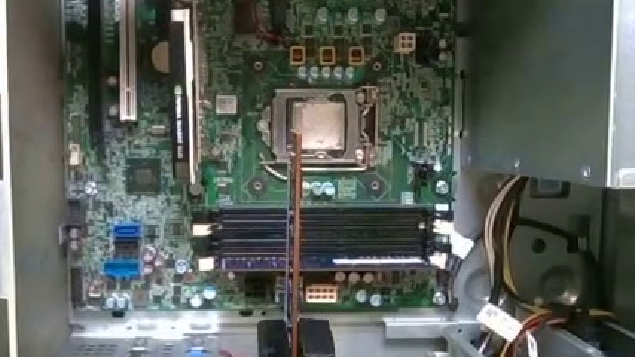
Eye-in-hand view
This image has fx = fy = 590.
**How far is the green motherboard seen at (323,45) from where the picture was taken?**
About 0.370 metres from the camera.

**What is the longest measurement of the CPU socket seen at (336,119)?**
0.073 metres or so.

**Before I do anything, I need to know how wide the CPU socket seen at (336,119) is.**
I'd say 0.049 metres.

